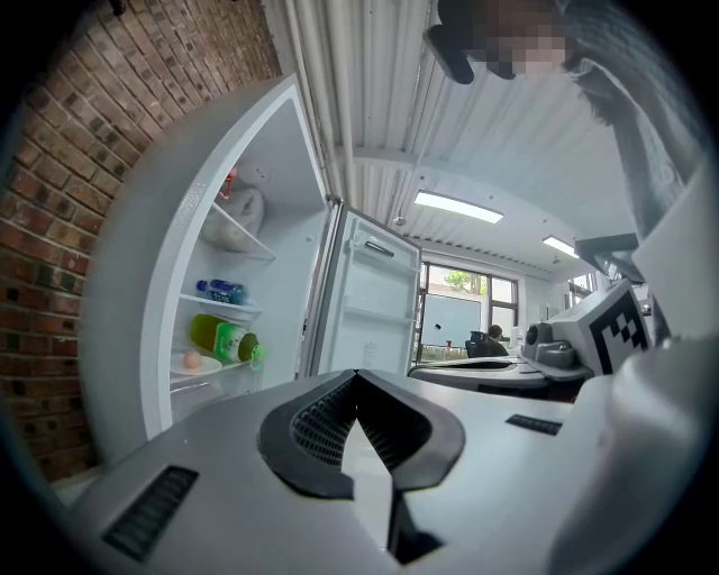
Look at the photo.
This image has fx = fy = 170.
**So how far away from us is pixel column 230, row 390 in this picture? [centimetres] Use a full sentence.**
Looking through the camera, pixel column 230, row 390 is about 34.0 cm away.

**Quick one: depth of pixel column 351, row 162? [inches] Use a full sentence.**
The camera is separated from pixel column 351, row 162 by 57.6 in.

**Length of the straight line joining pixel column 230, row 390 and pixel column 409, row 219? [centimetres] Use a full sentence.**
The straight-line distance between pixel column 230, row 390 and pixel column 409, row 219 is 312.7 cm.

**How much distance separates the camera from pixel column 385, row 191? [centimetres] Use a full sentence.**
Pixel column 385, row 191 appears at a camera distance of 225.7 cm.

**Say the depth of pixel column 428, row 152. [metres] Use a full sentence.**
Pixel column 428, row 152 sits 1.499 m from the camera.

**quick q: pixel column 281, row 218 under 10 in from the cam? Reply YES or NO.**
NO

